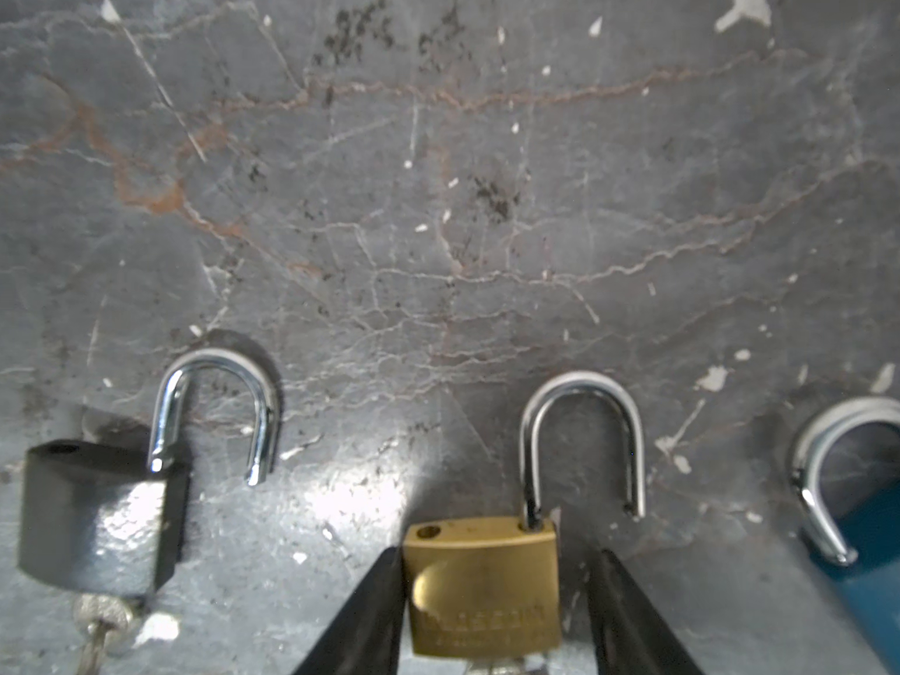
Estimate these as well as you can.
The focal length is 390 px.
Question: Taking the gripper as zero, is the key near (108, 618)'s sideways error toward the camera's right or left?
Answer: left

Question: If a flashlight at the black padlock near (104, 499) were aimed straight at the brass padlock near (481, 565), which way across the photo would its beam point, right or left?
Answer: right

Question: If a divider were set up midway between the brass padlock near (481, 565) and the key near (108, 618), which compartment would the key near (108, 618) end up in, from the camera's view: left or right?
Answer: left

